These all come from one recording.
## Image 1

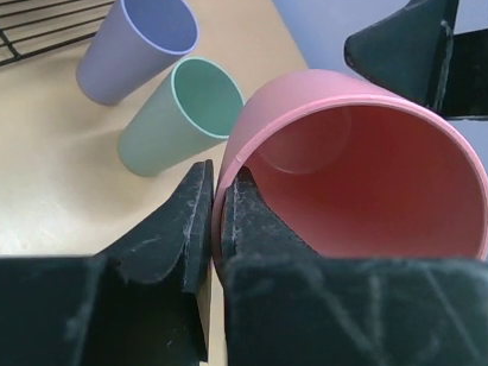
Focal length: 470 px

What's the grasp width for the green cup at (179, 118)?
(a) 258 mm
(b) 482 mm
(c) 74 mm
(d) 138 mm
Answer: (c)
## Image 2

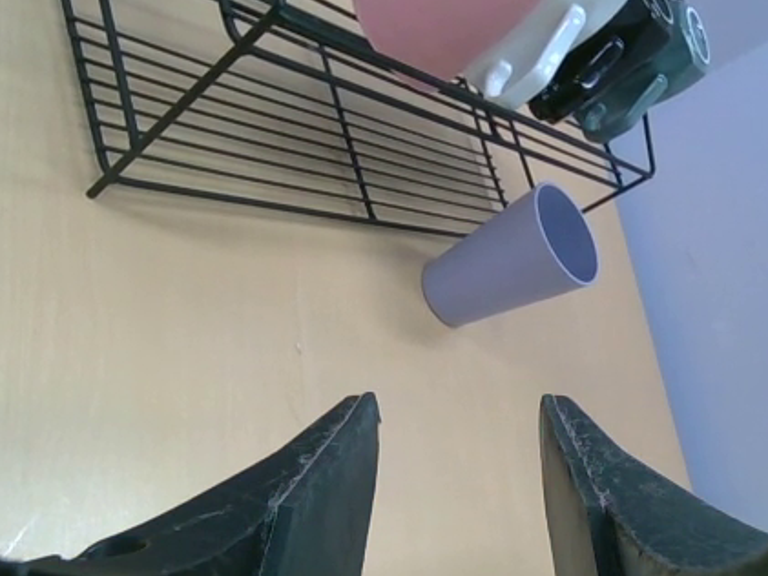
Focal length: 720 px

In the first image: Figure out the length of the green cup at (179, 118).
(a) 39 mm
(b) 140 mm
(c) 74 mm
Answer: (b)
